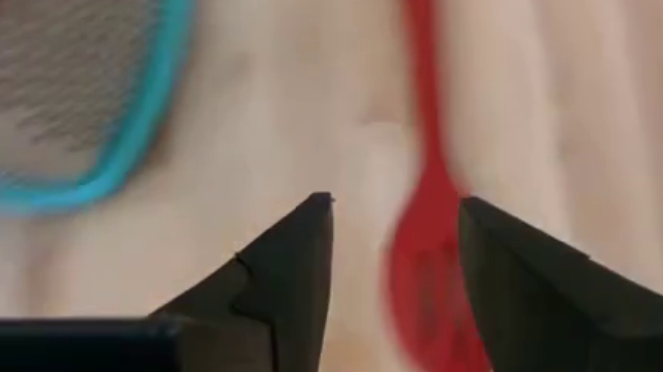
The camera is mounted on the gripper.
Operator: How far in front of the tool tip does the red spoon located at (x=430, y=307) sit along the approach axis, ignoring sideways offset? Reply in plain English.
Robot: Looking down the gripper's axis, the fingertips are behind the red spoon located at (x=430, y=307) by 8.2 cm.
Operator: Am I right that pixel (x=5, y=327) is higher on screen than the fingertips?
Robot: No.
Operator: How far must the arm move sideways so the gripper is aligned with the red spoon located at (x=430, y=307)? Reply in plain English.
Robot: The TCP must translate sideways to align with the red spoon located at (x=430, y=307), by 2.4 cm to the right.
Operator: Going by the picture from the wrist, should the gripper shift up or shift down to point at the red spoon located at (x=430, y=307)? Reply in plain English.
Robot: For the jaws to point directly at the red spoon located at (x=430, y=307), the camera frame direction is down.
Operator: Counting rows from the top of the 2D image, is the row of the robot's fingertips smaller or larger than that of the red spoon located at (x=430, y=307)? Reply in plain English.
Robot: The row number is smaller for the robot's fingertips.
